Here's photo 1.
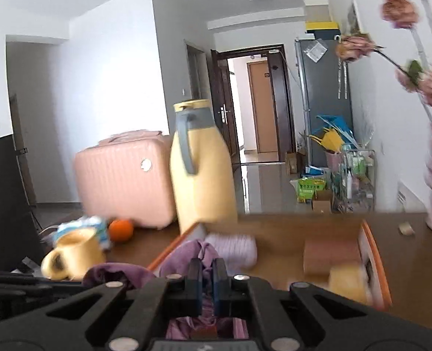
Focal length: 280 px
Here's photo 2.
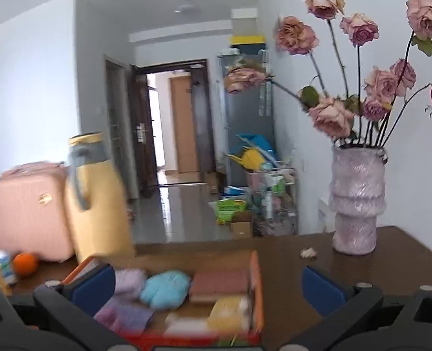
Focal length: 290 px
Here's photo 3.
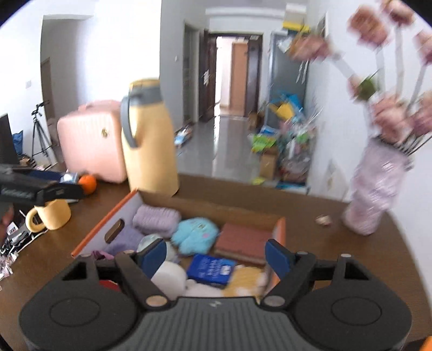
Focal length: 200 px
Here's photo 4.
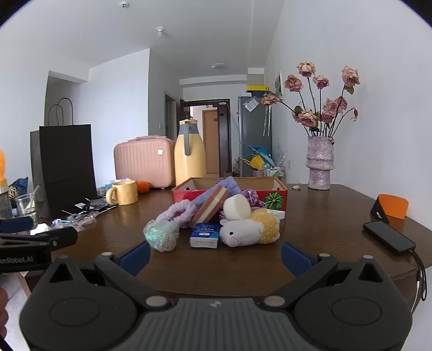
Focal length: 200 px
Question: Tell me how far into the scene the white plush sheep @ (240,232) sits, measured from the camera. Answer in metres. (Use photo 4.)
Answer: 0.37 meters

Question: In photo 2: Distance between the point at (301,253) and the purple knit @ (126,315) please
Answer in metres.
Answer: 0.40 meters

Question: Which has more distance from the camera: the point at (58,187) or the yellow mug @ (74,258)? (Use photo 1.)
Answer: the point at (58,187)

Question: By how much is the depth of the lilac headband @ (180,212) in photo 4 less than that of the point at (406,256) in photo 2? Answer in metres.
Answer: 0.09 meters

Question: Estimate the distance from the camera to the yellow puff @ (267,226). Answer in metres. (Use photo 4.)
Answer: 0.37 meters

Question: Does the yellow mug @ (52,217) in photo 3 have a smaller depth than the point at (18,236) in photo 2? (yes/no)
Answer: yes

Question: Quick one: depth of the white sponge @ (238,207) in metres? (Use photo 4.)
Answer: 0.42 meters

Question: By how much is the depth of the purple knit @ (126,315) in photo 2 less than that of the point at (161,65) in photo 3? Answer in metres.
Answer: 1.88 meters

